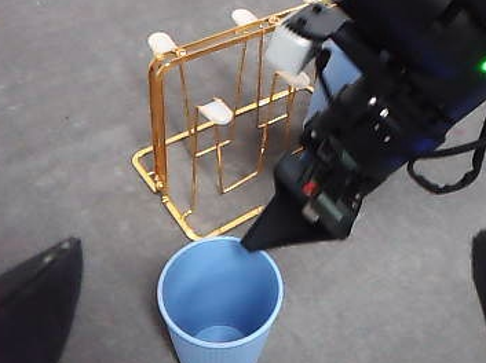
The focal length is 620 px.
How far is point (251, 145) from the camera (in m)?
0.663
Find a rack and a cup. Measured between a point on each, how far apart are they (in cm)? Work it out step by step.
Rack: at (229, 116), depth ≈ 48.6 cm
Cup: at (220, 314), depth ≈ 49.2 cm
Offset in the image plane ≈ 15.6 cm
Depth offset = 49.2 − 48.6 = 0.6 cm
Distance = √(offset in the image plane² + depth offset²) = √(15.6² + 0.6²) = 15.6 cm
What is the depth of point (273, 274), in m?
0.429
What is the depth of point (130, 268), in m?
0.547
